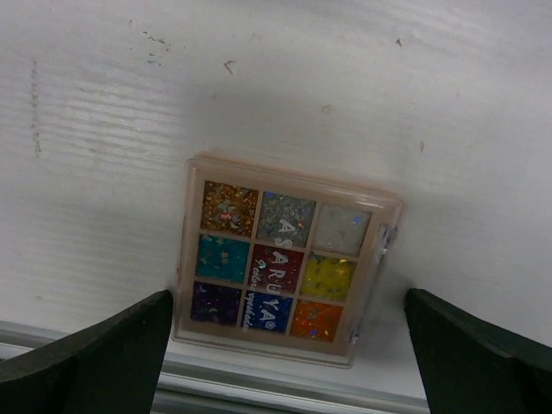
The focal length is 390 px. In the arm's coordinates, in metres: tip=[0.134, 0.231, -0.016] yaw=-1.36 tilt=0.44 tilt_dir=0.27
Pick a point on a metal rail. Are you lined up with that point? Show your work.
Metal rail: at (268, 398)
Where the gripper would land: (286, 302)
Error right in the picture ≈ -0.009 m
Error up in the picture ≈ -0.049 m
Picture right, in the arm's axes = (cos(yaw), sin(yaw)) = (cos(-1.36), sin(-1.36)) = (0.209, -0.978)
Picture up, in the arm's axes = (-sin(yaw), cos(yaw)) = (0.978, 0.209)
Move = error right × picture right + error up × picture up = -0.009 × (0.209, -0.978) + (-0.049) × (0.978, 0.209) = (-0.050, -0.001) m
New position = tip + move = (0.134, 0.231) + (-0.050, -0.001) = (0.084, 0.230) m
Length of the move = √((-0.050)² + (-0.001)²) = 0.050 m
Lined up (within 0.02 m)? 0.050 ≥ 0.02, so no
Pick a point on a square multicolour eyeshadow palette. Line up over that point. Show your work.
Square multicolour eyeshadow palette: at (282, 258)
Where the gripper would land: (286, 302)
Error right in the picture ≈ -0.001 m
Error up in the picture ≈ 0.020 m
Picture right, in the arm's axes = (cos(yaw), sin(yaw)) = (cos(-1.36), sin(-1.36)) = (0.209, -0.978)
Picture up, in the arm's axes = (-sin(yaw), cos(yaw)) = (0.978, 0.209)
Move = error right × picture right + error up × picture up = -0.001 × (0.209, -0.978) + 0.020 × (0.978, 0.209) = (0.019, 0.005) m
New position = tip + move = (0.134, 0.231) + (0.019, 0.005) = (0.153, 0.236) m
Length of the move = √(0.019² + 0.005²) = 0.01965 m
Lined up before moving (within 0.02 m)? 0.01965 < 0.02, so yes
